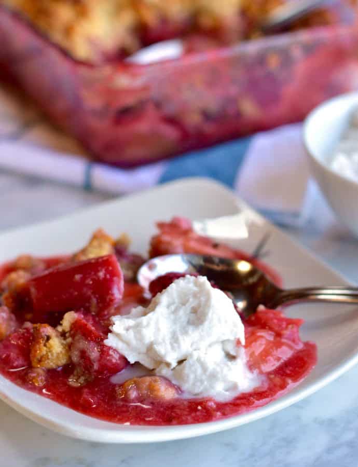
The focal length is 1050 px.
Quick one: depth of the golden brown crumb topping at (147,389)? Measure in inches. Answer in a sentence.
Relative to the camera, the golden brown crumb topping at (147,389) sits at a depth of 15.5 inches.
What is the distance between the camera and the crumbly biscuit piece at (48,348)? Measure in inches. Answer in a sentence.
The crumbly biscuit piece at (48,348) appears at a camera distance of 16.0 inches.
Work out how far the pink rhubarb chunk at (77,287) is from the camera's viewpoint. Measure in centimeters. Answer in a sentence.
The estimated depth of the pink rhubarb chunk at (77,287) from the camera is 42.4 centimeters.
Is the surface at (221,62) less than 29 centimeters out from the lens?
nope
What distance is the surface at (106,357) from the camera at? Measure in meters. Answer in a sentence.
Relative to the camera, the surface at (106,357) sits at a depth of 0.402 meters.
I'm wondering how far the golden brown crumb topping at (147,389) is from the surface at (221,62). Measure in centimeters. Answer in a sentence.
A string stretched from the surface at (221,62) to the golden brown crumb topping at (147,389) would measure 26.7 centimeters.
